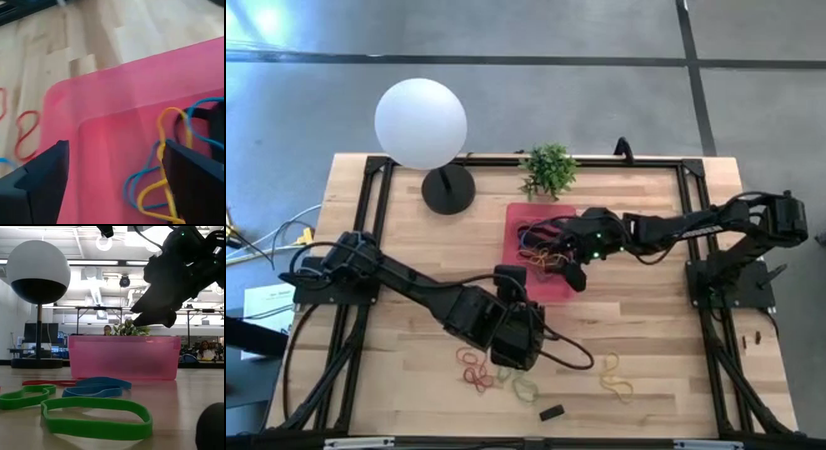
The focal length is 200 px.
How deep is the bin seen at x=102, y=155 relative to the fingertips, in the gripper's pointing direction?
4.1 inches.

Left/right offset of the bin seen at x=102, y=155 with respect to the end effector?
0.3 inches left.

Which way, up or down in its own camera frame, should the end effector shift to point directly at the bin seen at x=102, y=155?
Down.

